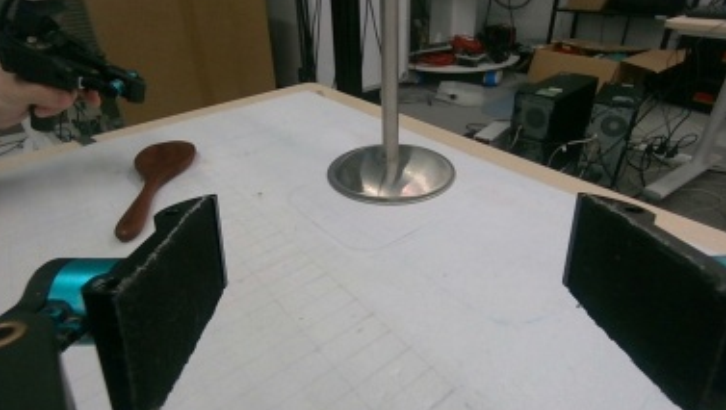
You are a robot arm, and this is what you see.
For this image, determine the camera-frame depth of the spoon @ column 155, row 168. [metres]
0.50
